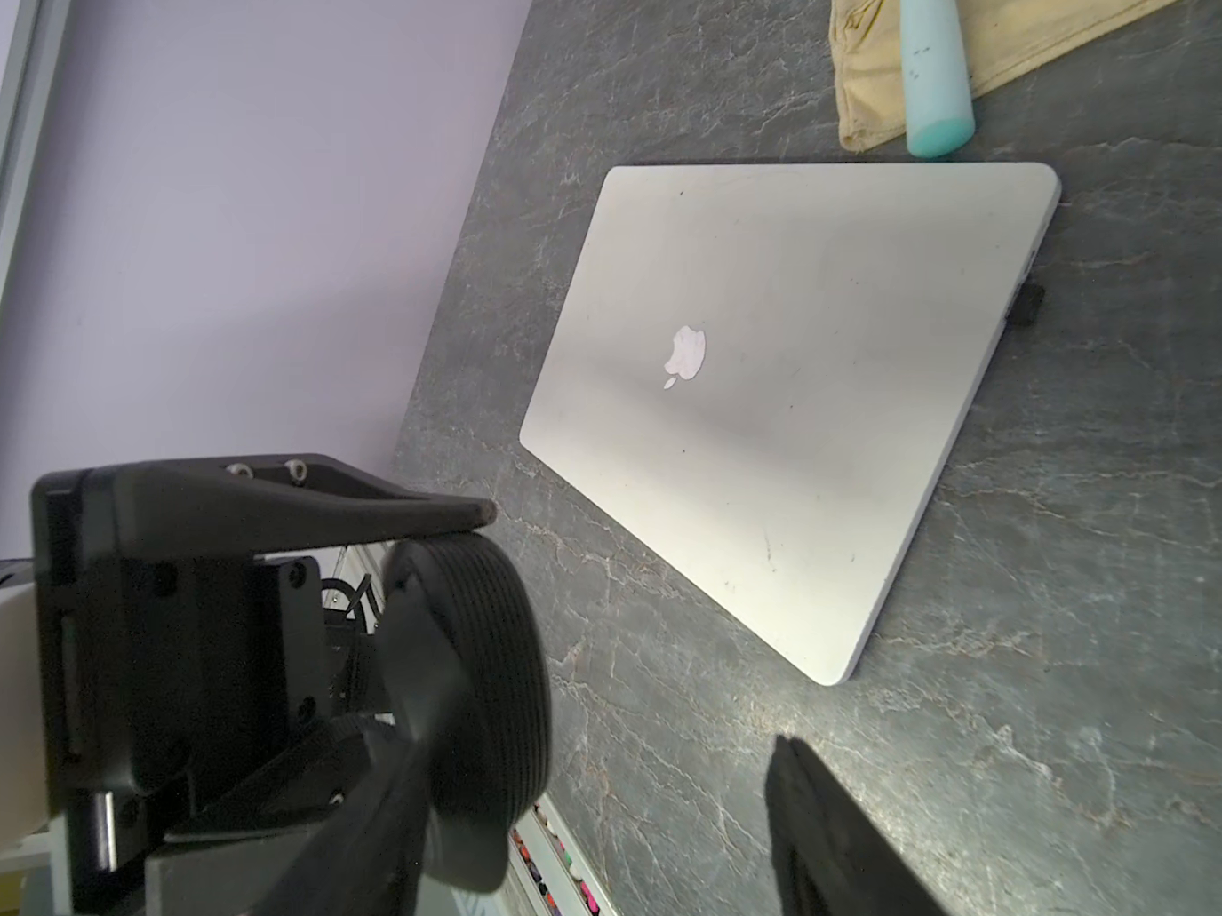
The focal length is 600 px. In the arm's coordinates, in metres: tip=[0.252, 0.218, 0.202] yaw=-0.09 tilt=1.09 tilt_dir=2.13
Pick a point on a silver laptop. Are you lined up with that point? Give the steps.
Silver laptop: pixel (786, 306)
Where the gripper would land if it went straight down: (1004, 713)
Offset right in the picture ≈ -0.062 m
Offset up in the picture ≈ 0.174 m
Picture right, in the arm's axes = (cos(yaw), sin(yaw)) = (cos(-0.09), sin(-0.09)) = (0.996, -0.090)
Picture up, in the arm's axes = (-sin(yaw), cos(yaw)) = (0.090, 0.996)
Move = offset right × picture right + offset up × picture up = -0.062 × (0.996, -0.090) + 0.174 × (0.090, 0.996) = (-0.046, 0.179) m
Goal = tip + move = (0.252, 0.218) + (-0.046, 0.179) = (0.206, 0.397) m
Length of the move = √((-0.046)² + 0.179²) = 0.185 m
Lined up (within 0.02 m)? 0.185 ≥ 0.02, so no
